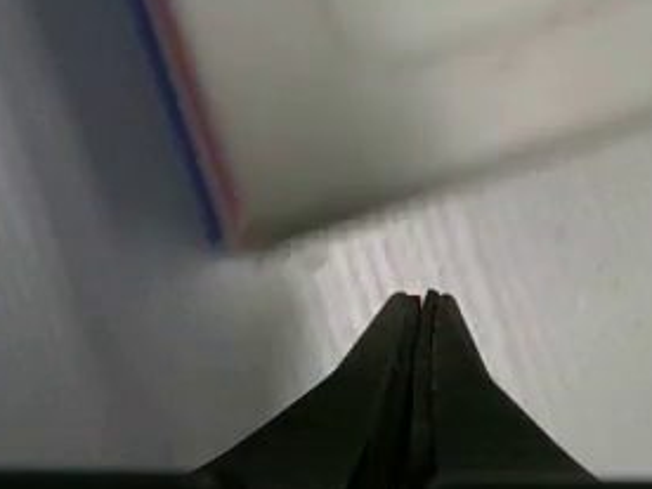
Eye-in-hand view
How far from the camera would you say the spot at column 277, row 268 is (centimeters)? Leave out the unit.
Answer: 22.2
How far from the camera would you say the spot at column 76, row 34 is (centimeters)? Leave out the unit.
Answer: 21.8
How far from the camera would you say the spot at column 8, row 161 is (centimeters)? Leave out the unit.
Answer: 21.6
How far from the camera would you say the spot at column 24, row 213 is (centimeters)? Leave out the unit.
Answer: 21.6
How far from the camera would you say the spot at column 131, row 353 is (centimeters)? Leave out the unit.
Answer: 21.8
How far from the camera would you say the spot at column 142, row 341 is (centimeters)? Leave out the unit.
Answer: 21.8
